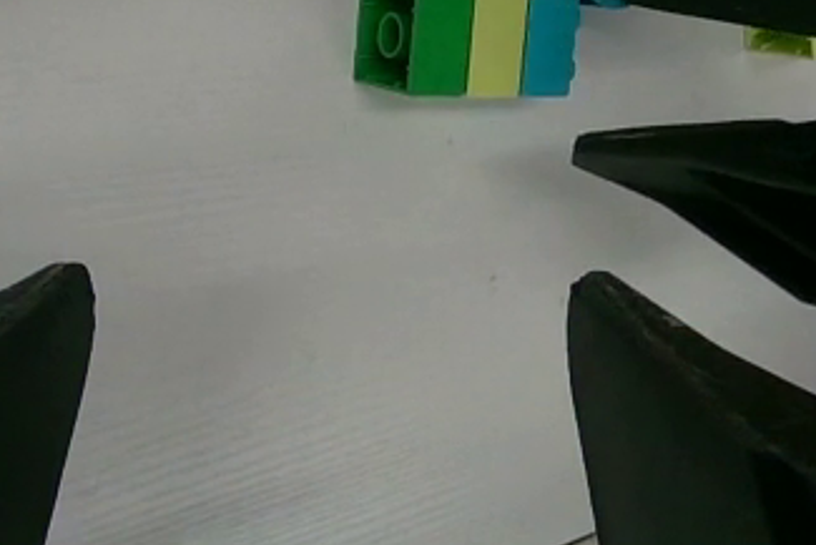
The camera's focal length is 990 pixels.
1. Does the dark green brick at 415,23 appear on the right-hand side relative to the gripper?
yes
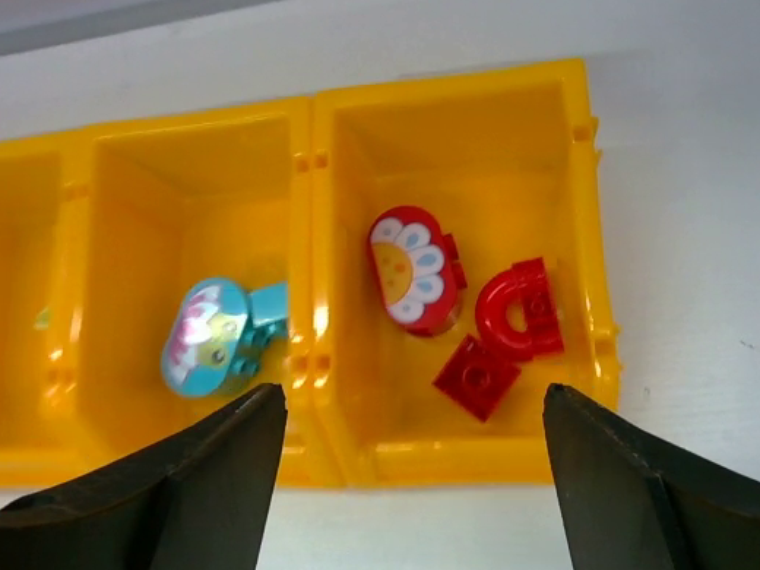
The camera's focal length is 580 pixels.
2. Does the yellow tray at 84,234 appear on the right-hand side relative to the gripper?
no
